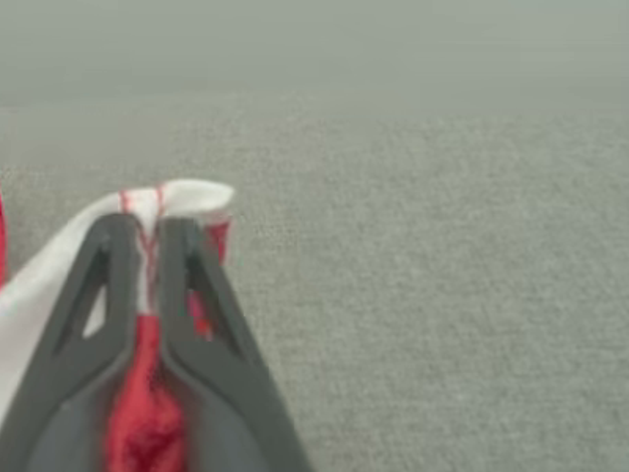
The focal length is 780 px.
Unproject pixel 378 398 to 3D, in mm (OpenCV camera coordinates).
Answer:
(16, 43, 225)

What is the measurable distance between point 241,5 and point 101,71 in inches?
5.14

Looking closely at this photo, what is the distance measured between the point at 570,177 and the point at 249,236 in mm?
128

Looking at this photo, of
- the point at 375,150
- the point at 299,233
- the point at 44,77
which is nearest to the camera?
the point at 299,233

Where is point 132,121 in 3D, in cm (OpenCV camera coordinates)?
(-8.1, -5.2, 34.6)

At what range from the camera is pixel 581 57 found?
28.42 inches

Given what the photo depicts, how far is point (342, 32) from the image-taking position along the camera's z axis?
2.180 feet

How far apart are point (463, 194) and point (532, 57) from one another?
0.447 metres

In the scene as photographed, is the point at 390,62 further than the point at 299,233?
Yes

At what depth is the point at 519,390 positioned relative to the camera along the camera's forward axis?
23.4 centimetres

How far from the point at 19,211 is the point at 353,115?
0.154 meters

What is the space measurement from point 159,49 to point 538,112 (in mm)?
367

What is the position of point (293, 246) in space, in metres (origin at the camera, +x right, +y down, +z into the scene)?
(-0.007, 0.003, 0.272)

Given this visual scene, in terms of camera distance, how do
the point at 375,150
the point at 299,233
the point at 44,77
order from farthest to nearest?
1. the point at 44,77
2. the point at 375,150
3. the point at 299,233

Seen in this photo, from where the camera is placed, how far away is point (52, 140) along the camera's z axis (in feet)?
1.082

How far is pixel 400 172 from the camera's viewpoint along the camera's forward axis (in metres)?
0.317

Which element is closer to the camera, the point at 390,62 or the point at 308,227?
the point at 308,227

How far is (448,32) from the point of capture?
0.684 metres

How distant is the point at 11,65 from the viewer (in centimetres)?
62.4

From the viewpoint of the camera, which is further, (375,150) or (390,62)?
(390,62)

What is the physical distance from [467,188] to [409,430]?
119 millimetres

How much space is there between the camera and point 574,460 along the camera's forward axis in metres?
0.218

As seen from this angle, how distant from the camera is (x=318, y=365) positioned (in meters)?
0.231
